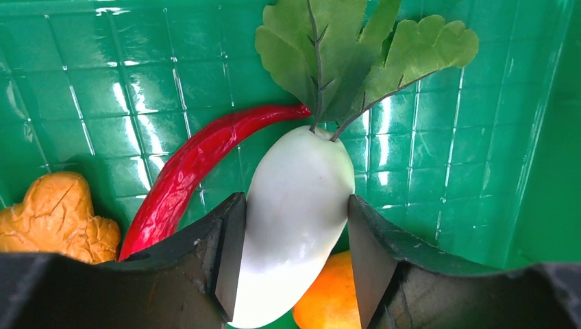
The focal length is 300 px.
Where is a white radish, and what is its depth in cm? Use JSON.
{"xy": [298, 212], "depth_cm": 13.4}
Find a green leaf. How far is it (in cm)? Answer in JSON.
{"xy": [349, 55], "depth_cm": 13.5}
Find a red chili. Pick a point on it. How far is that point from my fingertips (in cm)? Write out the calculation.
Where the fingertips would meet: at (295, 203), depth ≈ 14.9 cm
Red chili: at (199, 164), depth ≈ 15.6 cm
Forward = object depth - fingertip depth = 15.6 - 14.9 = 0.7 cm
Right of the fingertips ≈ -5.1 cm
Down from the fingertips ≈ -1.9 cm
Distance = √(forward² + right² + down²) = √(0.7² + (-5.1)² + (-1.9)²) = 5.5 cm
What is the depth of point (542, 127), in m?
0.192
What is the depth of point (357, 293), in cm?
11.8
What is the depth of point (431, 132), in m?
0.187
